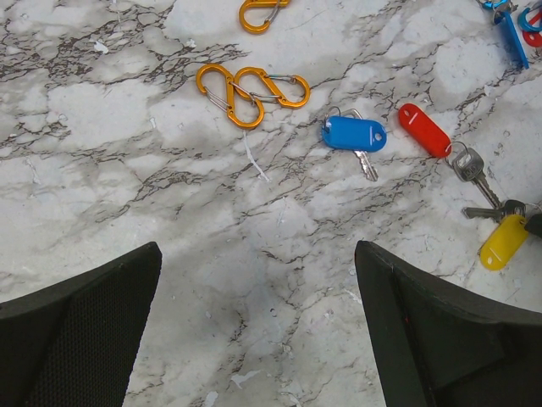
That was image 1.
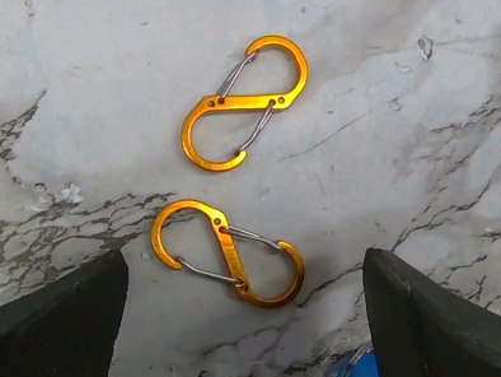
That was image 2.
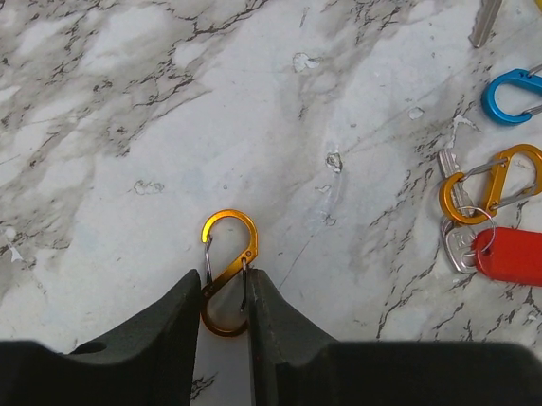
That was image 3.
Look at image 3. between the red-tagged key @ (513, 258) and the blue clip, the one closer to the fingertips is the red-tagged key.
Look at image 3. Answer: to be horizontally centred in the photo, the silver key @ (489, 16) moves left.
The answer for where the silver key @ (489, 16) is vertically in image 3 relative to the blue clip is up.
